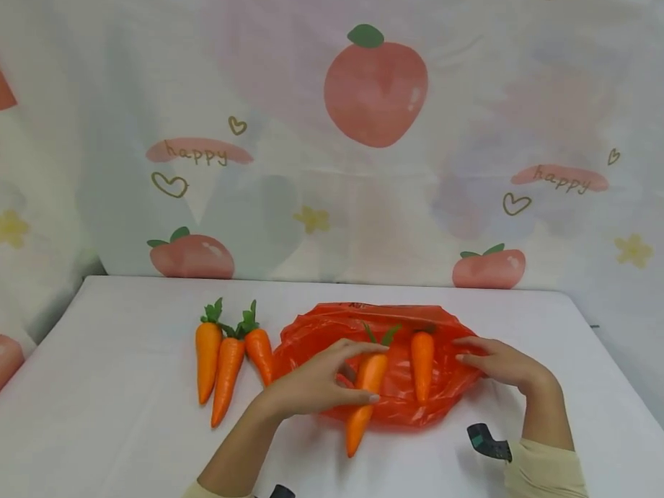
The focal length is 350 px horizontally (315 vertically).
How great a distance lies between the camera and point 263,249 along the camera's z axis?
27.66 inches

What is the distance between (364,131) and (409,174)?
0.12m

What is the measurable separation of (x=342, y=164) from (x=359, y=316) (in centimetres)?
28.0

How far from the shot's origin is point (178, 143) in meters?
0.57

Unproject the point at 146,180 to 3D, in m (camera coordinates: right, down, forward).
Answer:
(-0.307, -0.127, 0.610)

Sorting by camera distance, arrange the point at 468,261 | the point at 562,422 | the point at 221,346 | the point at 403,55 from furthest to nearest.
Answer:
the point at 468,261
the point at 221,346
the point at 403,55
the point at 562,422

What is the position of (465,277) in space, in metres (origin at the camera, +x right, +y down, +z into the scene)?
(0.289, 0.069, 0.734)

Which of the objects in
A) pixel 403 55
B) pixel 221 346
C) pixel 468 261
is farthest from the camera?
pixel 468 261

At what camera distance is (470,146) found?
55.3 centimetres

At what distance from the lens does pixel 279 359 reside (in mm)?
497

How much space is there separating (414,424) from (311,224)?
402mm

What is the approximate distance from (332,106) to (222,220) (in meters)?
0.31

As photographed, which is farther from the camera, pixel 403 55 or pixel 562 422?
pixel 403 55

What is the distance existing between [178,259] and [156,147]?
0.814 ft

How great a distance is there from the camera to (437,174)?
58.3 centimetres

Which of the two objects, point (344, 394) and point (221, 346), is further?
point (221, 346)

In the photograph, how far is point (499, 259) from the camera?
698mm

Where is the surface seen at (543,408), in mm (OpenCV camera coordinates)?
(254, 215, 399)

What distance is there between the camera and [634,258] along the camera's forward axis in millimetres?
576

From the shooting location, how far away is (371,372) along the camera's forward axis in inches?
18.12

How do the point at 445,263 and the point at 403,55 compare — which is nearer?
the point at 403,55

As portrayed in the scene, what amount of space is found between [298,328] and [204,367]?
0.17 meters

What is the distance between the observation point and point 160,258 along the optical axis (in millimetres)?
717
